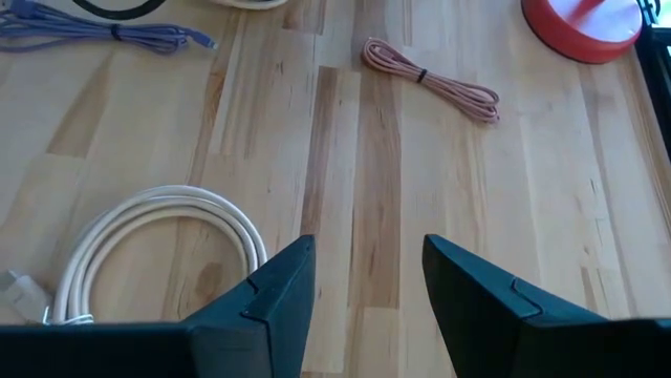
### Determine the left-right offset of the coil at <169, 236> from the fingertips. Give it in centimetres. Number only. Positive means right.
-15.0

### The coil at <169, 236> — how far ahead of the fingertips along the approach axis, in centimetres? Number only.
14.6

